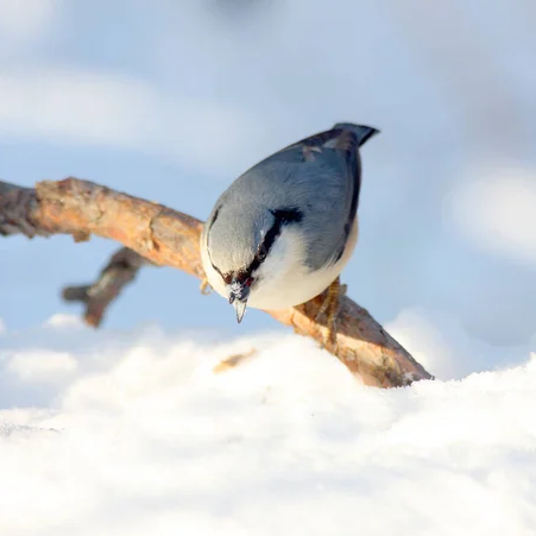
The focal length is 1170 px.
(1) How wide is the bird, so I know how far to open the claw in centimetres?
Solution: About 4.9cm
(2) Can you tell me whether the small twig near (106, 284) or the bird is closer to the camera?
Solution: The bird
